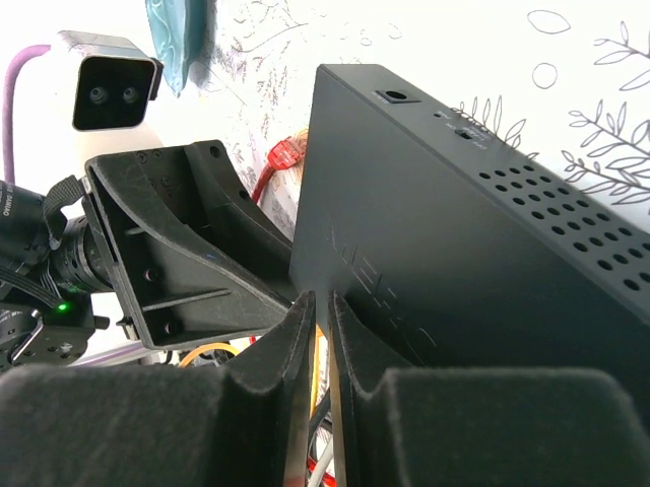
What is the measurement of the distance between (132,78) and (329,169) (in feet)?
0.453

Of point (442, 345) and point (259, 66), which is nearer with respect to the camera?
point (442, 345)

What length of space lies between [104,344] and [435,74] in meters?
0.826

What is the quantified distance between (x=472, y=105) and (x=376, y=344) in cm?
7.1

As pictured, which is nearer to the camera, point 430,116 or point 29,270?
point 430,116

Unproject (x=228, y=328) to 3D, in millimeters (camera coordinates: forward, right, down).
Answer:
(195, -48, 39)

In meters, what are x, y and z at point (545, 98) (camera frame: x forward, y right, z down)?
(0.092, 0.052, -0.035)

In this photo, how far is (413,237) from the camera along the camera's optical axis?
0.105m

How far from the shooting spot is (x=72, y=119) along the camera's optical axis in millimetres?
194

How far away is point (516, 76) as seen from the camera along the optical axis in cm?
9.8

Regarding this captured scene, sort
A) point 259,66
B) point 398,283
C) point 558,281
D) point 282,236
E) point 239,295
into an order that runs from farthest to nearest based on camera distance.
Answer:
1. point 259,66
2. point 282,236
3. point 239,295
4. point 398,283
5. point 558,281

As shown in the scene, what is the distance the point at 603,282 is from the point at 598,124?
3.9 centimetres

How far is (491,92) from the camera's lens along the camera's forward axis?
10.5 centimetres

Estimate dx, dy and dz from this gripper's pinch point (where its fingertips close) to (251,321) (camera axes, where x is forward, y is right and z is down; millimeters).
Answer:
(37, -33, 15)

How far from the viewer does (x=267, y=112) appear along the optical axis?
0.798 feet

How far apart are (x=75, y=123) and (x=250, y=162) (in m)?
0.117

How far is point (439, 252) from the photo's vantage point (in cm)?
9.7

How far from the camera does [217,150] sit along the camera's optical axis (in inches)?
9.50

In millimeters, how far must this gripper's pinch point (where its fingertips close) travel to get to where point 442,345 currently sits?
57

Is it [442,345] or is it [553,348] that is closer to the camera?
[553,348]

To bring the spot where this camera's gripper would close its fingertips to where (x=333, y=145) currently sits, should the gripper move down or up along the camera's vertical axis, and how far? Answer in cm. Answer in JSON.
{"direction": "up", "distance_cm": 5.3}

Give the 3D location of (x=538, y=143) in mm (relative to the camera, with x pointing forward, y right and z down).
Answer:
(96, 52, -25)

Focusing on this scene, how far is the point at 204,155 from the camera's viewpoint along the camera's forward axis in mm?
229

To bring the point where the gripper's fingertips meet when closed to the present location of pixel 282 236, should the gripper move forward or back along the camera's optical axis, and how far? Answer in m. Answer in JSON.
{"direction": "forward", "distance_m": 0.070}

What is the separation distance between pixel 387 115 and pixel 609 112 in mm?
49

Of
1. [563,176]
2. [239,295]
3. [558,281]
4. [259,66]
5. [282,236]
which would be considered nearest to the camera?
[558,281]

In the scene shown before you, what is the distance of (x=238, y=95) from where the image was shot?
0.937 feet
